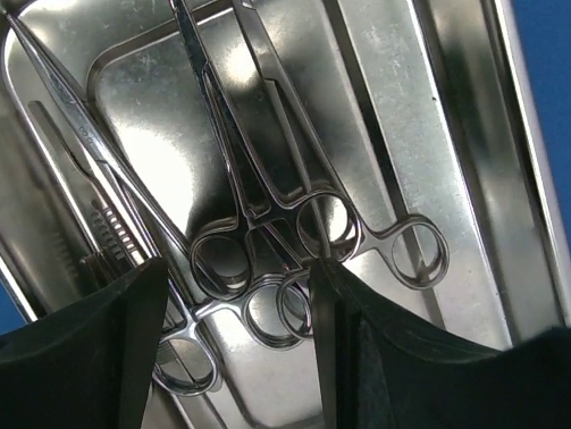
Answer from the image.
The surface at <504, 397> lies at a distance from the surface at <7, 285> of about 14 cm.
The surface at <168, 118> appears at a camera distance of 16 cm.
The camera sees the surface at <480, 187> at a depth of 17 cm.
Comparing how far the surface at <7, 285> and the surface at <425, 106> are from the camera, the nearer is the surface at <7, 285>.
